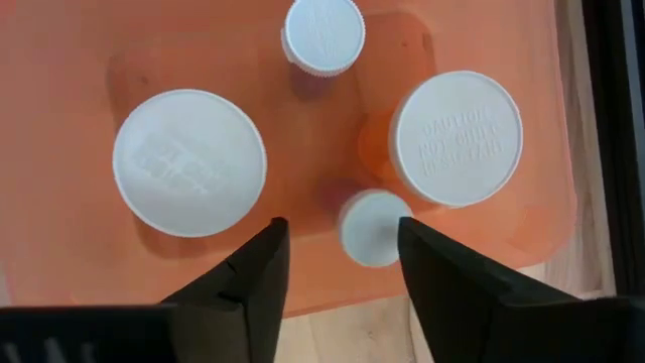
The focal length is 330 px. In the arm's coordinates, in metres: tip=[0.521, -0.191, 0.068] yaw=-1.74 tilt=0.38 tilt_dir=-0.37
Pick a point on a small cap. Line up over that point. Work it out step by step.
Small cap: at (373, 227)
Spot straight below the gripper: (352, 234)
Gap right in the image ~ 0.007 m
Gap up in the image ~ 0.002 m
Image right, in the arm's axes = (cos(yaw), sin(yaw)) = (cos(-1.74), sin(-1.74)) = (-0.168, -0.986)
Image up, in the arm's axes = (-sin(yaw), cos(yaw)) = (0.986, -0.168)
Move = gap right * image right + gap up * image up = 0.007 * (-0.168, -0.986) + 0.002 * (0.986, -0.168) = (0.001, -0.007) m
Goal = tip + move = (0.521, -0.191) + (0.001, -0.007) = (0.522, -0.198) m
Distance to move = sqrt(0.001**2 + (-0.007)**2) = 0.007 m
Lined up to begin with (within 0.02 m)? 0.007 < 0.02, so yes
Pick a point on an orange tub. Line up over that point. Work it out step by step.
Orange tub: at (92, 61)
Spot straight below the gripper: (352, 234)
Gap right in the image ~ -0.115 m
Gap up in the image ~ 0.074 m
Image right, in the arm's axes = (cos(yaw), sin(yaw)) = (cos(-1.74), sin(-1.74)) = (-0.168, -0.986)
Image up, in the arm's axes = (-sin(yaw), cos(yaw)) = (0.986, -0.168)
Move = gap right * image right + gap up * image up = -0.115 * (-0.168, -0.986) + 0.074 * (0.986, -0.168) = (0.092, 0.101) m
Goal = tip + move = (0.521, -0.191) + (0.092, 0.101) = (0.613, -0.090) m
Distance to move = sqrt(0.092**2 + 0.101**2) = 0.137 m
Lined up to begin with (within 0.02 m)? 0.137 >= 0.02, so no
